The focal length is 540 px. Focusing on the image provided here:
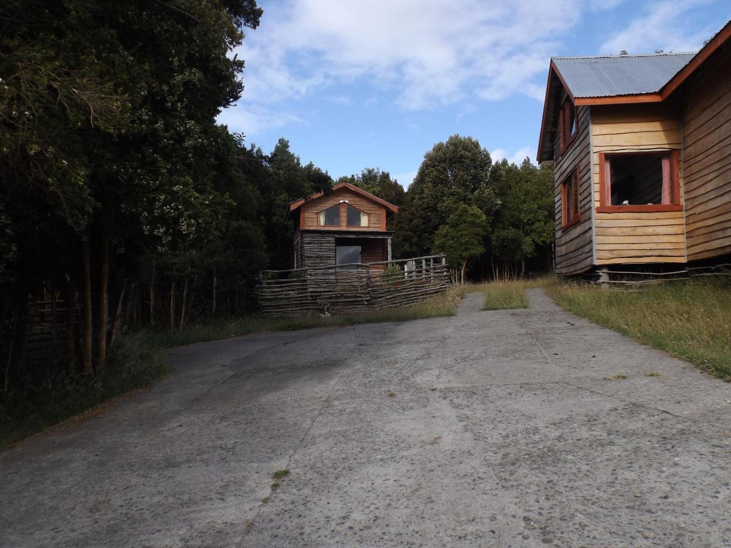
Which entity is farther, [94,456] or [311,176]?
[311,176]

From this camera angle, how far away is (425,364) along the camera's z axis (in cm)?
685

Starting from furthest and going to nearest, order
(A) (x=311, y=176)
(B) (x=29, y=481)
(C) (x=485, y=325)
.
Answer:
(A) (x=311, y=176) → (C) (x=485, y=325) → (B) (x=29, y=481)

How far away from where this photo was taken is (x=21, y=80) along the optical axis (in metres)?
4.47

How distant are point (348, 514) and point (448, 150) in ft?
119

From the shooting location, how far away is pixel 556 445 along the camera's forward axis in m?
3.73

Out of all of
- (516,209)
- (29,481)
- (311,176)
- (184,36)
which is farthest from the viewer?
(516,209)

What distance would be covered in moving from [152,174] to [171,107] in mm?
950

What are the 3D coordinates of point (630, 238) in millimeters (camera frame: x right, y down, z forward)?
(6032, -816, 12071)

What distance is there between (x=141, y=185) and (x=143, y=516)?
3.94 meters

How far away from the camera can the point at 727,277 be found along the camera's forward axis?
10.0 meters

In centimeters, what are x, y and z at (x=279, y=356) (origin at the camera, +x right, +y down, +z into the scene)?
(-141, 134, 881)

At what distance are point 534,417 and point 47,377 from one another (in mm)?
6126

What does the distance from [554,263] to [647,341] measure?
36.3 m

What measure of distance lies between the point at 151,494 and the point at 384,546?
1783 millimetres

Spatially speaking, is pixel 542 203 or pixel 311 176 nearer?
pixel 311 176

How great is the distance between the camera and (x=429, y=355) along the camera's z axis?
24.4ft

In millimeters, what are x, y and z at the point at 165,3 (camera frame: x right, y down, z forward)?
(-2388, -3243, 6476)

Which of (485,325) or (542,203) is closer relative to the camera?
(485,325)

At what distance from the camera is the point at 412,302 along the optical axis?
16.7 m

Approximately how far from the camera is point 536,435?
397 centimetres

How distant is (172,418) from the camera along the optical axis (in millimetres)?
5557

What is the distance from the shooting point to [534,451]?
12.1ft
